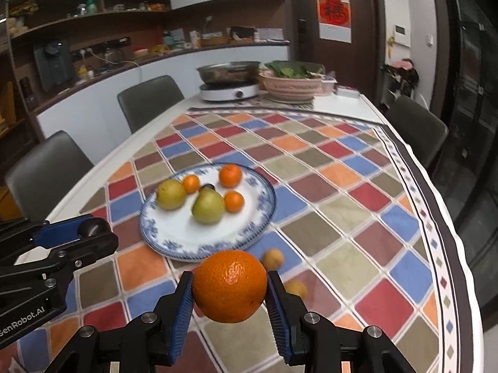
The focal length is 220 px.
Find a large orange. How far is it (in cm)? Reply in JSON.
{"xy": [229, 285], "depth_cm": 9.8}
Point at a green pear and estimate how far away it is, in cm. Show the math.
Pixel: (208, 208)
Endpoints: (201, 223), (216, 192)
Apparent size = √((216 - 201)² + (223 - 192)²) = 34 px
True size ≈ 4.9 cm
Distance from the camera = focal length · true size / apparent size = 220 · 4.9 / 34 = 31.7 cm
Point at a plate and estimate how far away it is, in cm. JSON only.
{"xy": [172, 234], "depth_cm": 31.0}
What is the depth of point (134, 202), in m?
0.385
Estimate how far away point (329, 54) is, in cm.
157.6
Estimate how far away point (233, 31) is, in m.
1.502
